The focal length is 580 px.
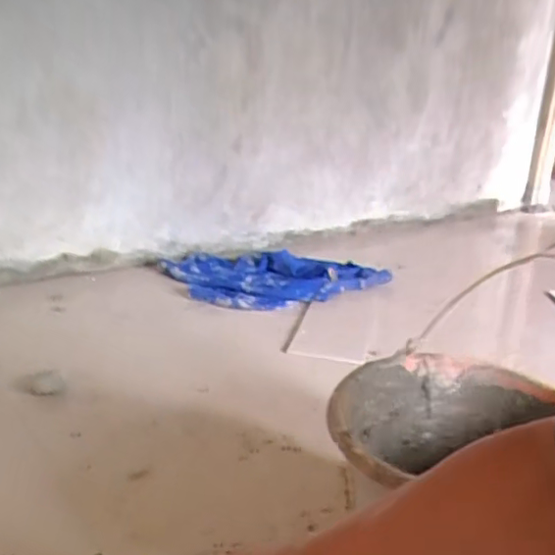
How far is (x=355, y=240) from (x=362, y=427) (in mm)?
1588

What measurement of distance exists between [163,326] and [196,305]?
10.6 cm

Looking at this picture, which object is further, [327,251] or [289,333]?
[327,251]

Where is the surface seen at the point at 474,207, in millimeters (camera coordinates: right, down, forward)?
(866, -309, 2570)

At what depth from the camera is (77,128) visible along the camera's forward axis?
1448mm

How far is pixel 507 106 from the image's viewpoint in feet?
7.624

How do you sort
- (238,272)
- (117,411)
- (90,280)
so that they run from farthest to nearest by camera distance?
(238,272), (90,280), (117,411)

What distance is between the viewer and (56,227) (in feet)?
4.866

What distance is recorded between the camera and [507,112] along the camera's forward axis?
2339 mm

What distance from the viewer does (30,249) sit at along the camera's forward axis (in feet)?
4.753

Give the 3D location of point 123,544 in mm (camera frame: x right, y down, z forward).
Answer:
(-170, 295, 644)

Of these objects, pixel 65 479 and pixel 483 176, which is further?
pixel 483 176

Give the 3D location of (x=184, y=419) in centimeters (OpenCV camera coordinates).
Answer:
(-14.5, 22.2, 91.5)

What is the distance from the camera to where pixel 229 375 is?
1.123 meters

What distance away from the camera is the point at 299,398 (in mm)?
1018

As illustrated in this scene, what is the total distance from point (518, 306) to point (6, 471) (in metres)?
1.295

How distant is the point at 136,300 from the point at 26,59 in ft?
1.939

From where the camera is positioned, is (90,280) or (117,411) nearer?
(117,411)

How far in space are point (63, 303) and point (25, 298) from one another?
103 mm

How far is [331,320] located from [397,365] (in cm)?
73.9

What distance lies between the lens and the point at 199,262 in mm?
1671

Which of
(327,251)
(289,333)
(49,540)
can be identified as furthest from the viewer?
(327,251)

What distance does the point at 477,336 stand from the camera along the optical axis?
60.22 inches
